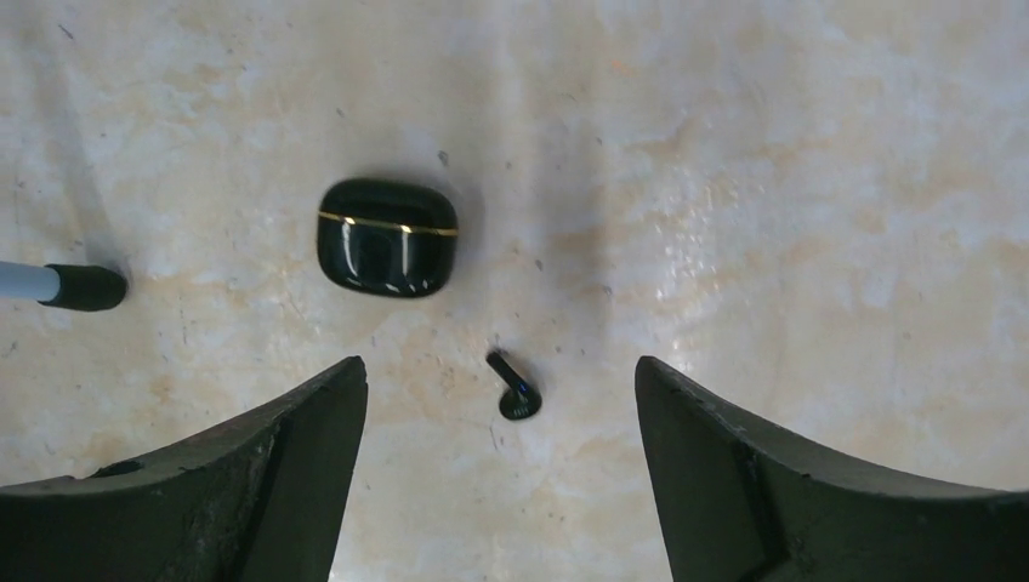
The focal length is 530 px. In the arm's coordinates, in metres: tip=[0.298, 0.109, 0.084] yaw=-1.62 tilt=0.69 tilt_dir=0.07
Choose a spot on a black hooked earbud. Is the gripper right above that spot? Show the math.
Black hooked earbud: at (519, 400)
Spot straight below the gripper: (519, 312)
Gap right in the picture: about 0.001 m
Gap up in the picture: about -0.036 m
Picture right, in the arm's axes = (cos(yaw), sin(yaw)) = (cos(-1.62), sin(-1.62)) = (-0.049, -0.999)
Picture up, in the arm's axes = (-sin(yaw), cos(yaw)) = (0.999, -0.049)
Move = gap right * picture right + gap up * picture up = 0.001 * (-0.049, -0.999) + (-0.036) * (0.999, -0.049) = (-0.036, 0.001) m
New position = tip + move = (0.298, 0.109) + (-0.036, 0.001) = (0.262, 0.110) m
Distance to move = sqrt((-0.036)^2 + 0.001^2) = 0.036 m
Lined up (within 0.02 m)? 0.036 >= 0.02, so no
